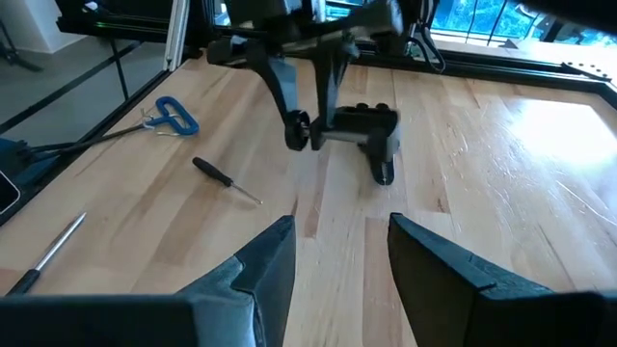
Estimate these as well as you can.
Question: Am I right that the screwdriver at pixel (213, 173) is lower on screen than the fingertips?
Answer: No.

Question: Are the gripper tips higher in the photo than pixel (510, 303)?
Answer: Yes.

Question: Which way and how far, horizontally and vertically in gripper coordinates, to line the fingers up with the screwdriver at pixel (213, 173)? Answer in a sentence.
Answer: The gripper should go 11.7 centimeters left and 5.8 centimeters down.

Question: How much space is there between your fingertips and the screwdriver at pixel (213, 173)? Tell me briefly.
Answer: About 24.8 centimeters from the screwdriver at pixel (213, 173).

